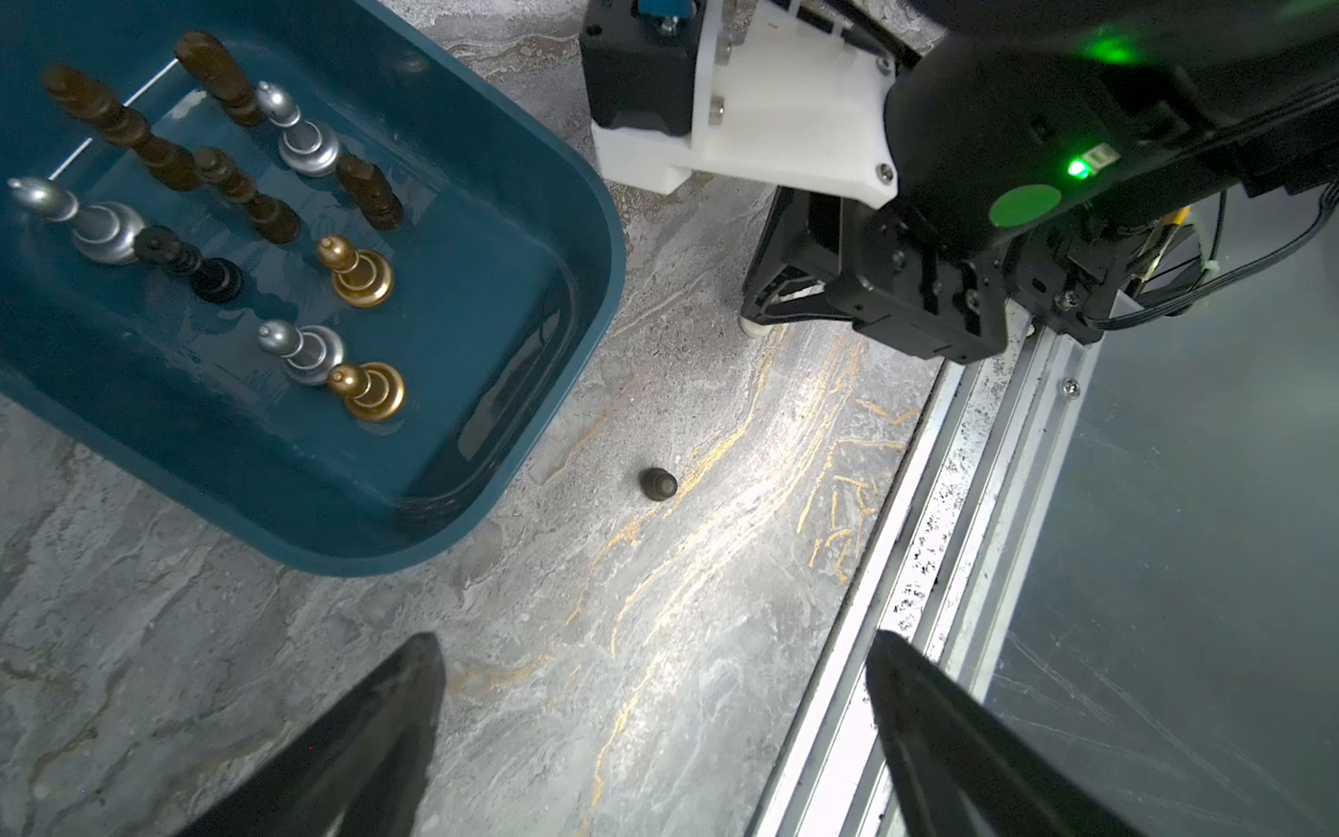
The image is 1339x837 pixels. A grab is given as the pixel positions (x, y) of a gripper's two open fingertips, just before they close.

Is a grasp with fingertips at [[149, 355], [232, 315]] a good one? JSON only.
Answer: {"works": false, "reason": "slips"}

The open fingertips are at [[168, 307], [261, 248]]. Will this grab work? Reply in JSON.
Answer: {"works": true}

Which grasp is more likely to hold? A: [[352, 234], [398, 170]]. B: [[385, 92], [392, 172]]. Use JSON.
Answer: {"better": "A", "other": "misses"}

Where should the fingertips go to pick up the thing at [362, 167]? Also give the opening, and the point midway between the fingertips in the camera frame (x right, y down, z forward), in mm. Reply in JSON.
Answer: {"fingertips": [[332, 193], [421, 213]], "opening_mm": 38, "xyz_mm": [-129, -82, 213]}

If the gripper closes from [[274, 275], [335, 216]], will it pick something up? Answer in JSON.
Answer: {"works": false, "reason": "misses"}

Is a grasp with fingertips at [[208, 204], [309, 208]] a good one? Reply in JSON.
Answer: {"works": true}

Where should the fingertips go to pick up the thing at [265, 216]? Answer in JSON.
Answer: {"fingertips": [[229, 236], [294, 179]]}

